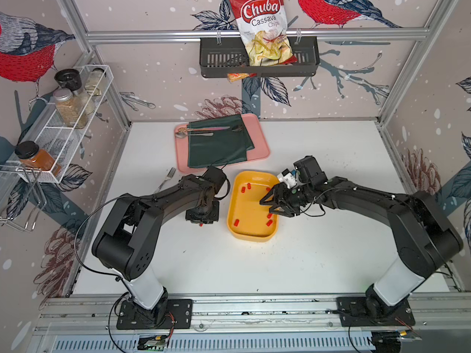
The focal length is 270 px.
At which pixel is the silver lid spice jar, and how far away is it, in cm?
(71, 113), 73.6 cm
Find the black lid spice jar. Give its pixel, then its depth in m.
(67, 78), 0.746 m
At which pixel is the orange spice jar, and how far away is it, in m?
(30, 156), 0.601 m
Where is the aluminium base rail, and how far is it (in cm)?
(465, 312), 75.6 cm
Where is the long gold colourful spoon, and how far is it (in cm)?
(181, 129), 119.2 cm
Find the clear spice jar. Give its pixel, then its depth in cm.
(94, 81), 86.2 cm
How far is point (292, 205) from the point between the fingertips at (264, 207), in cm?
10.8
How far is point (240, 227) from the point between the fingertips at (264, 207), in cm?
11.6
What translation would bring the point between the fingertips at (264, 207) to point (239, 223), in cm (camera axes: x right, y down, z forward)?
-8.2, 6.7, 5.0
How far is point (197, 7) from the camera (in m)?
0.906
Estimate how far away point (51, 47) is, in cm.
82.4
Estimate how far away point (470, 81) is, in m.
0.796
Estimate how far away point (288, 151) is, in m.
1.111
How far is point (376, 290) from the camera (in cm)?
64.5
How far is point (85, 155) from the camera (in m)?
0.974
